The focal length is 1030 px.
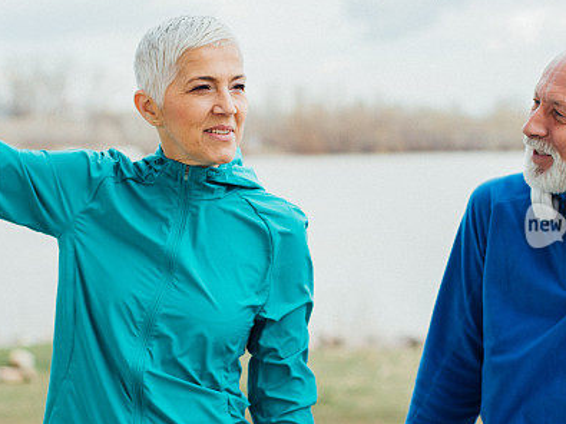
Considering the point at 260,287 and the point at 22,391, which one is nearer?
the point at 260,287

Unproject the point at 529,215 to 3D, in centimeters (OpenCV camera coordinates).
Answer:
(41, 1, 174)

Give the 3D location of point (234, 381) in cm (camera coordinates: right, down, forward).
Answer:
(-7, 25, 151)

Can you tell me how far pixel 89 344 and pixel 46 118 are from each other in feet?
16.7

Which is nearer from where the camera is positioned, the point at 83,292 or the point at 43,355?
the point at 83,292

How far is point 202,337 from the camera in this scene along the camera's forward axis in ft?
4.78

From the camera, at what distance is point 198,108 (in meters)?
1.49

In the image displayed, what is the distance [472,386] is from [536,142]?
0.45 meters

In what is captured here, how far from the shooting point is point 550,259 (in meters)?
1.70

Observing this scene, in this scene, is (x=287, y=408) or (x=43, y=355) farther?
(x=43, y=355)

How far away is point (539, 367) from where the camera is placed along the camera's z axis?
1.67 metres

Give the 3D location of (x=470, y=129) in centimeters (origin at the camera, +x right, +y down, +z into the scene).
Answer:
(110, -48, 606)

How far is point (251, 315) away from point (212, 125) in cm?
28

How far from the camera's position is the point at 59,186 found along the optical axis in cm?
151

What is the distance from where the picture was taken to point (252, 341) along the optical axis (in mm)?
1526

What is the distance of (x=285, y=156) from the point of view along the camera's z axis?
6.14m

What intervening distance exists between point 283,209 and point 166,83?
0.25m

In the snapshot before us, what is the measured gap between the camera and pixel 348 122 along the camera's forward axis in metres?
6.33

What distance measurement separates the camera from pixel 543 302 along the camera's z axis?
5.55ft

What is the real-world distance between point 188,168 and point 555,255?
24.8 inches

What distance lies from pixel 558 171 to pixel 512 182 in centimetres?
12
